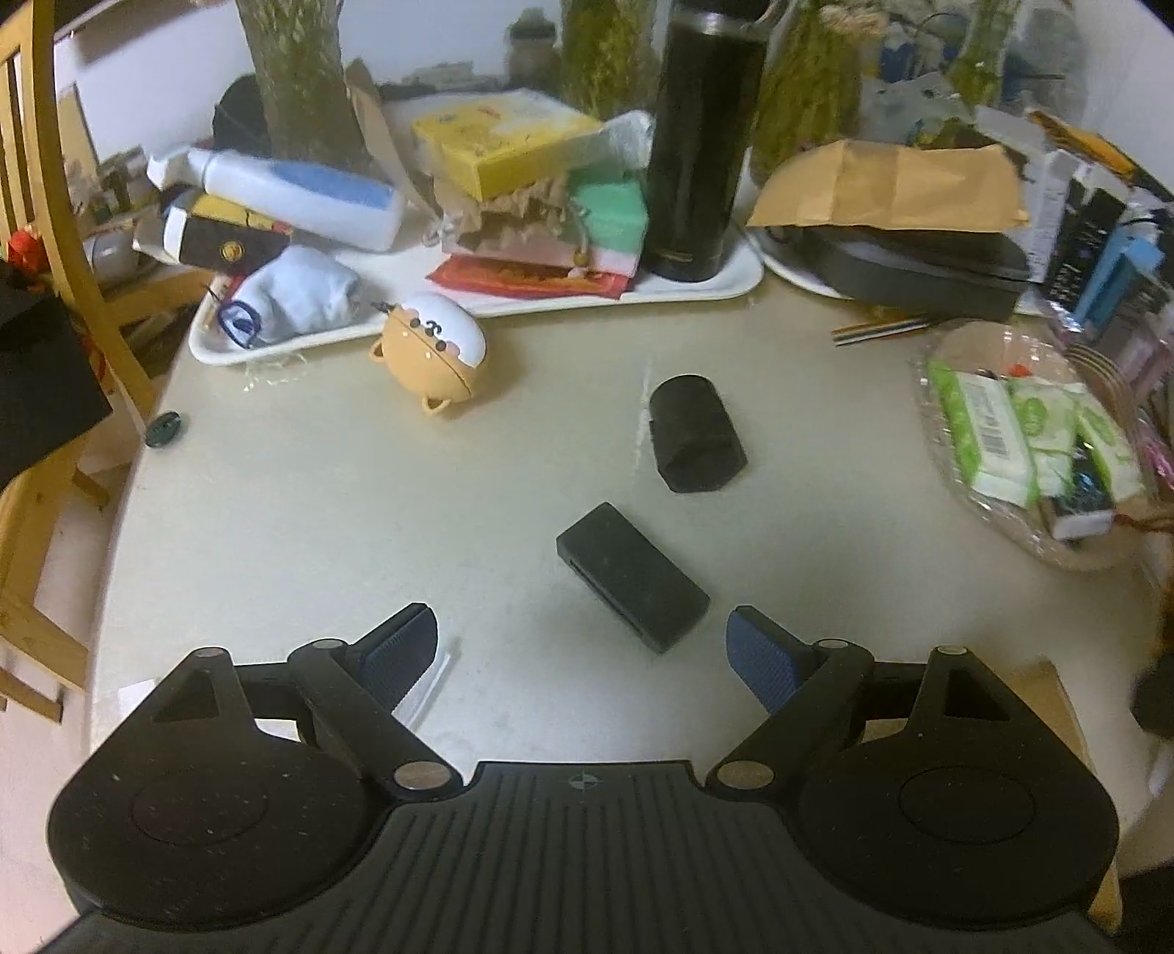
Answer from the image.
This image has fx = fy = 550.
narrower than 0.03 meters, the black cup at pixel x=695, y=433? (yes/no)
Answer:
no
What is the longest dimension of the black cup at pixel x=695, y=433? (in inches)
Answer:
2.4 inches
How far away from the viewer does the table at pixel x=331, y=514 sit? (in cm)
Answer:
25.8 centimeters
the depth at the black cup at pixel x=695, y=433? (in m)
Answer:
0.248 meters
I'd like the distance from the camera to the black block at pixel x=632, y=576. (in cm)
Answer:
23.0 centimeters
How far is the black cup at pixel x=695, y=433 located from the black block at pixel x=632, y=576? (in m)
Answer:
0.073 meters
